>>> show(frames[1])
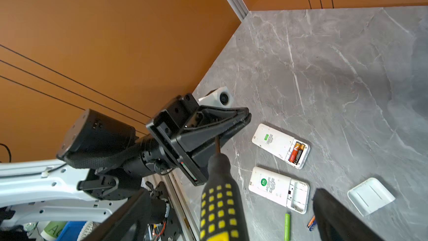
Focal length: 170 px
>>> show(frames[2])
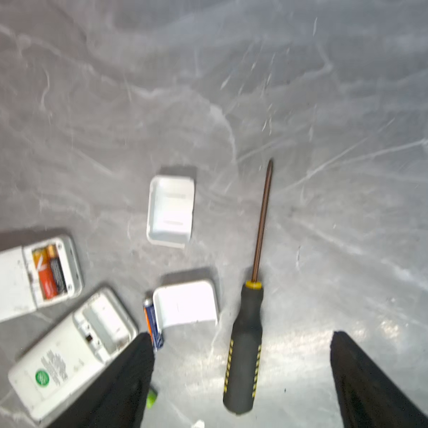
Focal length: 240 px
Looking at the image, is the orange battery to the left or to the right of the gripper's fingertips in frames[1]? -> right
